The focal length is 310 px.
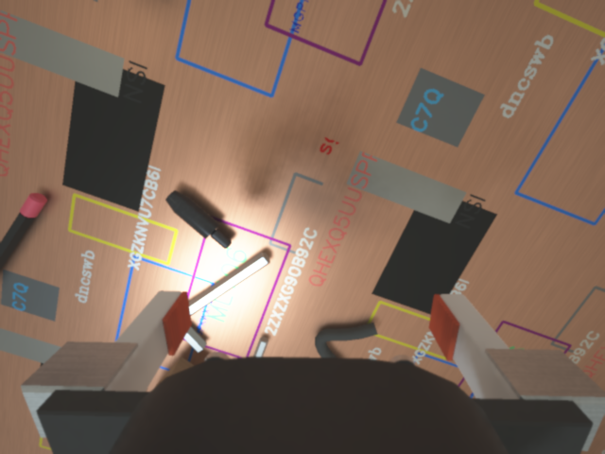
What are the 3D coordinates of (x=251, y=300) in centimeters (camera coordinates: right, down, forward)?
(-2.9, 4.2, 17.6)

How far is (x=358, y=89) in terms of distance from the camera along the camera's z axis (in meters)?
0.140

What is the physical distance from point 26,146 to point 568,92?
0.256m

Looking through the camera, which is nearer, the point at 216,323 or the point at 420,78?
the point at 420,78

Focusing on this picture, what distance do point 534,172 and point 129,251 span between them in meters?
0.211

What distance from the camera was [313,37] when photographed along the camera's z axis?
13.4 centimetres

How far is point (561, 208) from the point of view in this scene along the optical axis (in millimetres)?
154

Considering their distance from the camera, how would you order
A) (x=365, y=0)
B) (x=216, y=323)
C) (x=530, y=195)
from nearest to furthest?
(x=365, y=0), (x=530, y=195), (x=216, y=323)

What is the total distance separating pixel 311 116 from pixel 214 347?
5.66 inches

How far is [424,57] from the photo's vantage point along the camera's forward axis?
0.444ft

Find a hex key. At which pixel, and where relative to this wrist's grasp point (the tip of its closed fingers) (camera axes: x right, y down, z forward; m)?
(221, 290), offset (-0.046, 0.005, 0.058)

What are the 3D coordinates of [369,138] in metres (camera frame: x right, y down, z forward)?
(0.032, -0.042, 0.147)

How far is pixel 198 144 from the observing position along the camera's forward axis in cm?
15.0

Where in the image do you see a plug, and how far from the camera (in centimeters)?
[197, 218], 15.1 centimeters

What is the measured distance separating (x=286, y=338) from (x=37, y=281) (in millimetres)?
147

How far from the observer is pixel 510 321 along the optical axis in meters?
0.175

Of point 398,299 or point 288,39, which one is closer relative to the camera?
point 288,39

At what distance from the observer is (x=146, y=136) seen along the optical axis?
150mm

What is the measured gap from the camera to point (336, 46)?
0.135m
